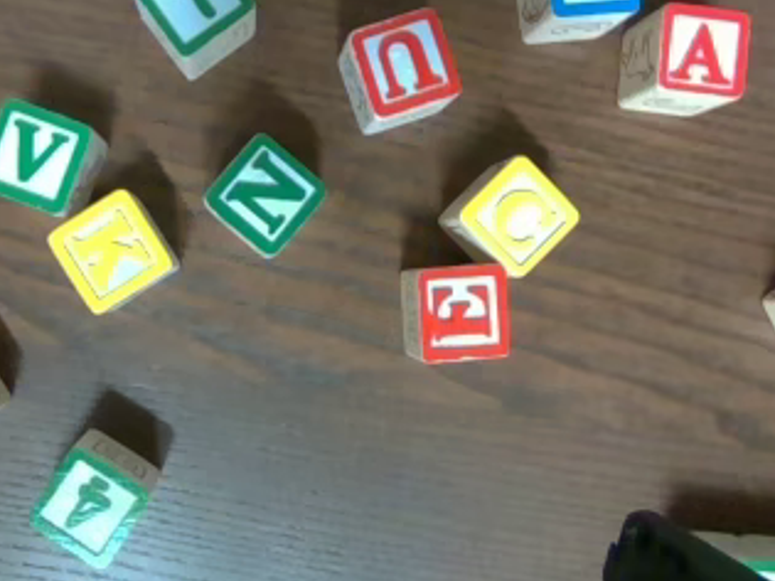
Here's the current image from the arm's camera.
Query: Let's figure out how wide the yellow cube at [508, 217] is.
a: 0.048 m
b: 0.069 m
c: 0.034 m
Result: c
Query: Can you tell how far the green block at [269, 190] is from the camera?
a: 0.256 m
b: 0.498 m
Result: a
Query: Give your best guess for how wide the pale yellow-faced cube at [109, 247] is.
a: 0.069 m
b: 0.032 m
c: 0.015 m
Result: b
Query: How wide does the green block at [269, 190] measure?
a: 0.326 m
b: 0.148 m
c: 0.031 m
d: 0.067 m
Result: c
